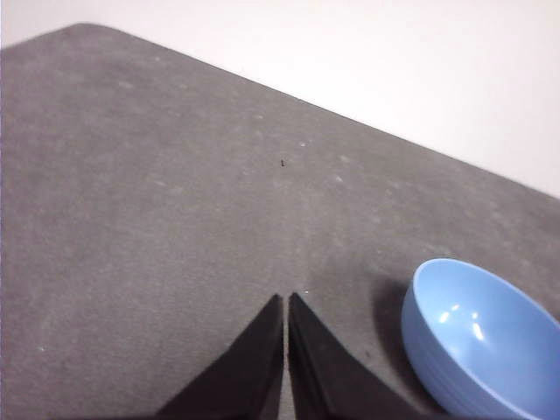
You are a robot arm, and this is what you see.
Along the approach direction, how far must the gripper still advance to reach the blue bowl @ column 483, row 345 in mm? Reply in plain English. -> 159 mm ahead.
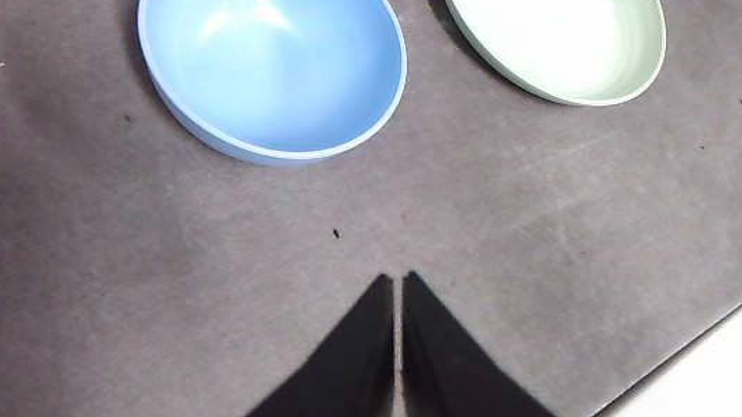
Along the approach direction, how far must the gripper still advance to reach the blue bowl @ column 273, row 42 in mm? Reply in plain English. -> 268 mm ahead.
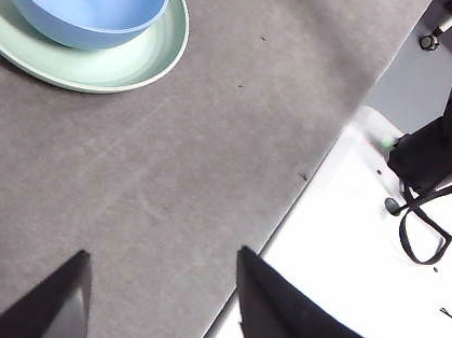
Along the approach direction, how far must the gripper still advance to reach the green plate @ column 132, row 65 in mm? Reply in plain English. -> 323 mm ahead.
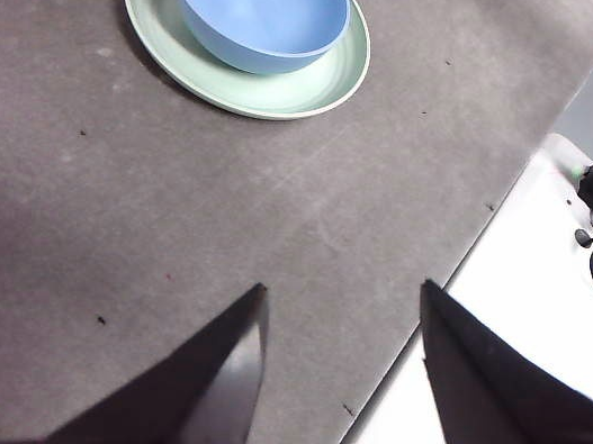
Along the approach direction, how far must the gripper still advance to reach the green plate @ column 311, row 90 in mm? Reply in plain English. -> 324 mm ahead.
